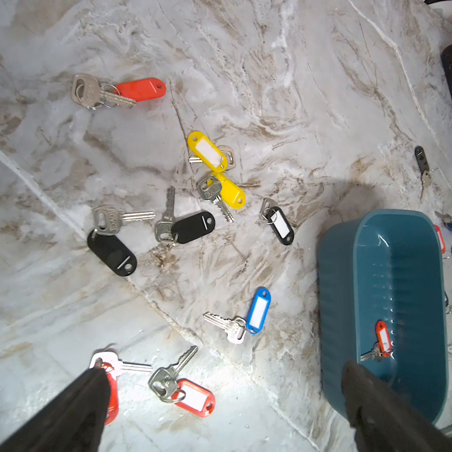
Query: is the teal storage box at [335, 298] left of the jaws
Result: no
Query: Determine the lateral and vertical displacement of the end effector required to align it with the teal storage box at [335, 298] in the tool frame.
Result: right by 0.124 m and down by 0.103 m
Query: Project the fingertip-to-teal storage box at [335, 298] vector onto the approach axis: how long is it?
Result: ~0.166 m
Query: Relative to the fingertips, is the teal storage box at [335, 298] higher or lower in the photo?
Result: higher
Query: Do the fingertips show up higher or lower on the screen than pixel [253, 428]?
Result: higher
